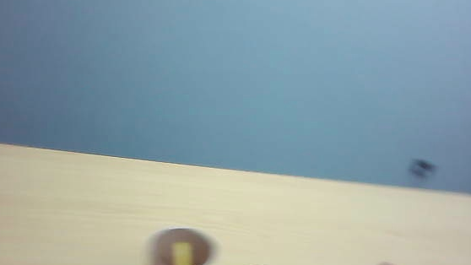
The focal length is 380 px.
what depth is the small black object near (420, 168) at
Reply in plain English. Along the camera's viewing axis, the small black object near (420, 168) is 218.8cm out.
